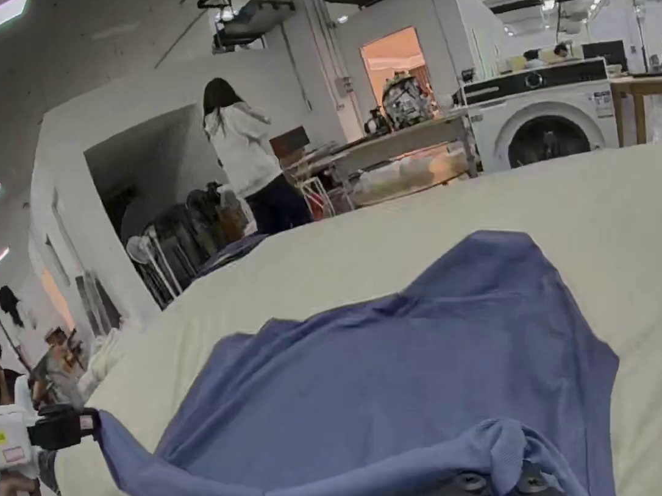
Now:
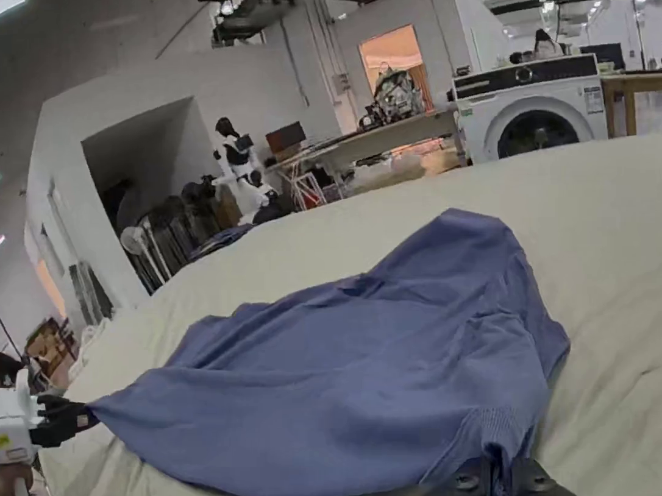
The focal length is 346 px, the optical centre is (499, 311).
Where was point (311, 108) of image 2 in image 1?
[314, 112]
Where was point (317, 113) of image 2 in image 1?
[321, 117]
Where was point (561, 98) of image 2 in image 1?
[571, 103]
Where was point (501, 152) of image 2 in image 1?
[512, 157]
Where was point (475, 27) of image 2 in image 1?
[477, 27]
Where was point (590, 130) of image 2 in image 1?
[601, 134]
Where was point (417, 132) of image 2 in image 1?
[426, 138]
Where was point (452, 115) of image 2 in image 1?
[461, 121]
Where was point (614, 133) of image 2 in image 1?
[625, 137]
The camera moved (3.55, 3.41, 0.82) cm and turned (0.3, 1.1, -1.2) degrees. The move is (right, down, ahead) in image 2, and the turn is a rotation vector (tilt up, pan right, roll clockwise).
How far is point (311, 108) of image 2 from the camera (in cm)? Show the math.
Match in image 1: (314, 112)
Lens distortion: too large to triangulate
Depth by eye ≈ 481.8 cm
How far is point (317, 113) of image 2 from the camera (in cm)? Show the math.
Match in image 1: (321, 117)
Lens distortion: too large to triangulate
Depth by eye ≈ 487.8 cm
